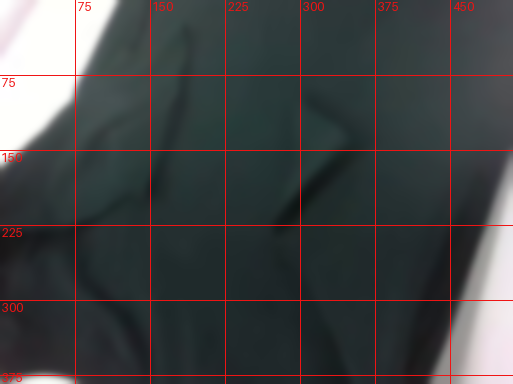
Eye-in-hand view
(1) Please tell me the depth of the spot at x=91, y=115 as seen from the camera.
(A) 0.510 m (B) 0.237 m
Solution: (A)
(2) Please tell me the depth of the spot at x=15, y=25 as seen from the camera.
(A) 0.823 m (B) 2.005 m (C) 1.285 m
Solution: (A)
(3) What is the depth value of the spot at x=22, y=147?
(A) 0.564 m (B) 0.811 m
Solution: (A)
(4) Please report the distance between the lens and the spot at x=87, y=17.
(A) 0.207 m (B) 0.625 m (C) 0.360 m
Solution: (B)
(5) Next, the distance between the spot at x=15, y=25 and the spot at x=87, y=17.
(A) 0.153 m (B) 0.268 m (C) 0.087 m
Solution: (B)
